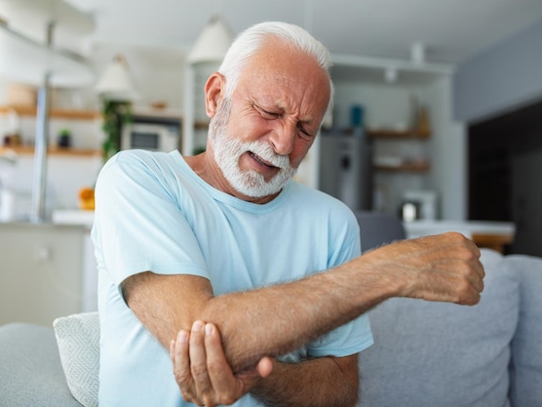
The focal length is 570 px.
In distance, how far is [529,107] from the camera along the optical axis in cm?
706

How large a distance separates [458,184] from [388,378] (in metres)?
5.41

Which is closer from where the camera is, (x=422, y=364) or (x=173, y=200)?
(x=173, y=200)

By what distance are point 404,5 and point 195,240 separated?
4569 mm

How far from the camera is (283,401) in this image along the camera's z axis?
3.05 feet

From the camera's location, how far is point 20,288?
2613 mm

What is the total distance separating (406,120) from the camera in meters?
7.27

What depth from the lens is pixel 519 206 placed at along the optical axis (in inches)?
355

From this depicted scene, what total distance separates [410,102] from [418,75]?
633mm

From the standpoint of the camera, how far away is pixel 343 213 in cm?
120

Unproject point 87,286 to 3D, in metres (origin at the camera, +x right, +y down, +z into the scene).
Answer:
(-1.42, 0.64, 4.45)

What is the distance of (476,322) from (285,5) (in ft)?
13.7

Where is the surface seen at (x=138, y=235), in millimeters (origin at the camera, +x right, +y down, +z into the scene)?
(-205, 50, 890)

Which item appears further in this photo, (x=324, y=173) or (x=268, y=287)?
(x=324, y=173)

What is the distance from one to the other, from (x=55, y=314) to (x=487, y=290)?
2070 millimetres

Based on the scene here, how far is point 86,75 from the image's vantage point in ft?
10.6

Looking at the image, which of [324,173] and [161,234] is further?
[324,173]

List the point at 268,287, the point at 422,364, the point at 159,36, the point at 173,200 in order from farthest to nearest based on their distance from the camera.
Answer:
the point at 159,36, the point at 422,364, the point at 173,200, the point at 268,287

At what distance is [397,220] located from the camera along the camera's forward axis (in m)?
2.32

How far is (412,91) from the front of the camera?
725 cm

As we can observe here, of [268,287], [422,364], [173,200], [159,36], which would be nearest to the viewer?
[268,287]

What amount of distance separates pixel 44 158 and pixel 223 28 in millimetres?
1211

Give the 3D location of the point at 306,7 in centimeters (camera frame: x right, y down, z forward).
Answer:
(31, -173, 507)
